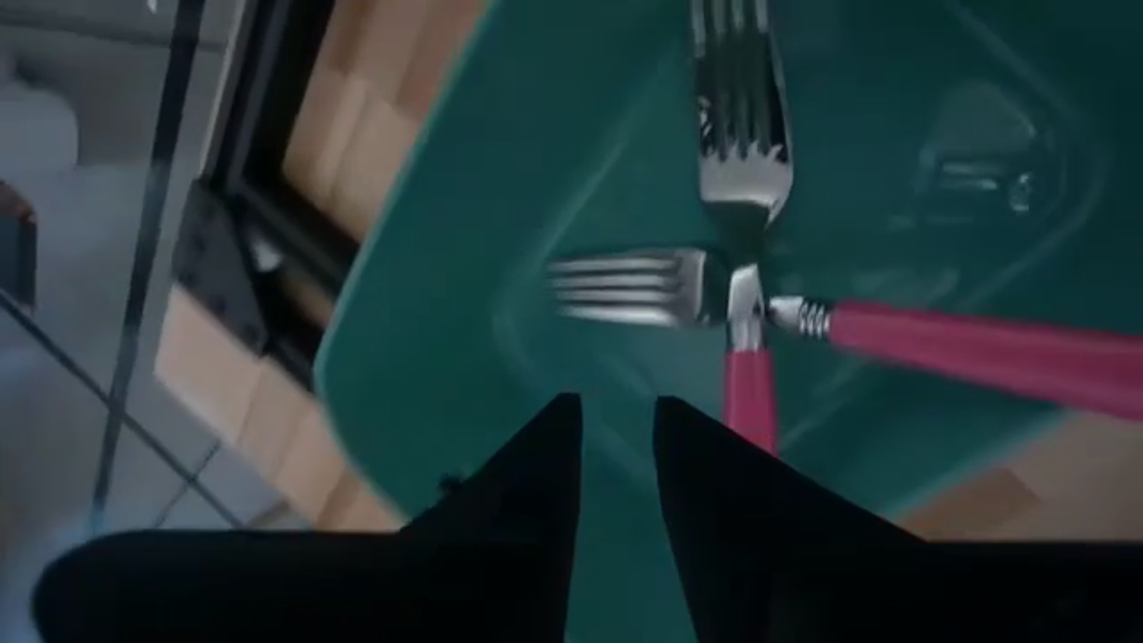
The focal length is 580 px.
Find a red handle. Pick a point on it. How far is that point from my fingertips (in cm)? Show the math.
Where the fingertips would meet: pixel (628, 428), depth: about 11.0 cm
Red handle: pixel (1068, 367), depth: about 11.4 cm
Ahead = object depth - fingertip depth = 11.4 - 11.0 = 0.4 cm
Right of the fingertips: about 8.8 cm
Down from the fingertips: about -1.1 cm
Straight-line distance = sqrt(ahead^2 + right^2 + down^2) = sqrt(0.4^2 + 8.8^2 + (-1.1)^2) = 8.9 cm
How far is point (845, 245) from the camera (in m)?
0.172
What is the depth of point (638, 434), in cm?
22.5
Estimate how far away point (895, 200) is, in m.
0.162
